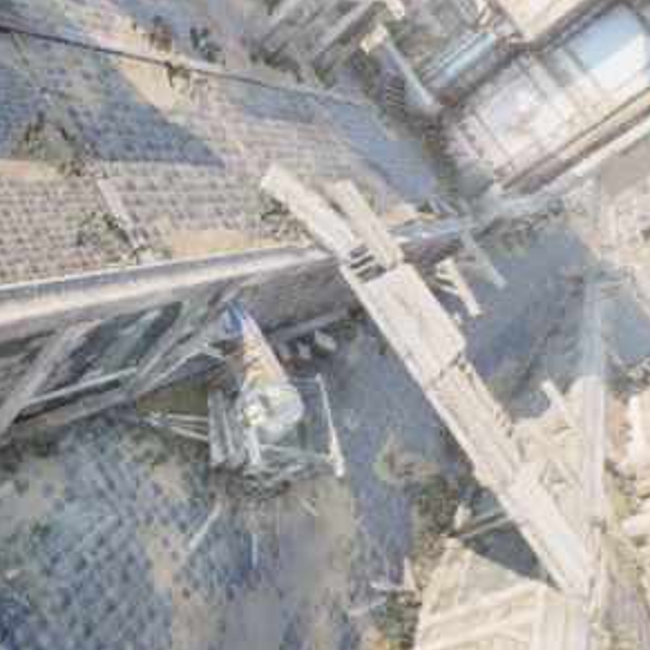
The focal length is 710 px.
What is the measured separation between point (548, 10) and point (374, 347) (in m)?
10.4

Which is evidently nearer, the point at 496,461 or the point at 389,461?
the point at 496,461

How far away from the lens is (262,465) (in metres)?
12.5

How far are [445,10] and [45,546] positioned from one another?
19.2 metres

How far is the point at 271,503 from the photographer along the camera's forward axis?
13477mm

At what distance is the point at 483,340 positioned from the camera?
25718 millimetres

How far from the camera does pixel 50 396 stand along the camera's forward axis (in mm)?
9358

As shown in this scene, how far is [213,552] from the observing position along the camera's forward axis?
11696mm

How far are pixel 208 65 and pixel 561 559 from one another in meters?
10.7

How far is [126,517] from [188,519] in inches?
50.5

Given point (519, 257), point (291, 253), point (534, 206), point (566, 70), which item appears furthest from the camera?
point (519, 257)

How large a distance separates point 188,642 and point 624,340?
76.1 ft

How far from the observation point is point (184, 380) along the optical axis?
520 inches

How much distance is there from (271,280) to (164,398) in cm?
302

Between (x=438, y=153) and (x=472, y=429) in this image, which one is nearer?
(x=472, y=429)

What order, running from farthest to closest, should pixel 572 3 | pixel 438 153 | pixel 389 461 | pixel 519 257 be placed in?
pixel 519 257
pixel 438 153
pixel 572 3
pixel 389 461

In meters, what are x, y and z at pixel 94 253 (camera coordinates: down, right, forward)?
(-0.85, -2.74, 8.06)

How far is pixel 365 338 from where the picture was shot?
2021cm

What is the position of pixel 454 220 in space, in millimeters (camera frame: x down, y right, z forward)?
(-2947, 3380, 20381)

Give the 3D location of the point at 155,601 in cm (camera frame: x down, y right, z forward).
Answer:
(399, -252, 1031)

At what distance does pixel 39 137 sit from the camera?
26.5ft

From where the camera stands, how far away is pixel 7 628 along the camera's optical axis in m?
8.38

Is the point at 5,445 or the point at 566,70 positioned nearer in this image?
the point at 5,445
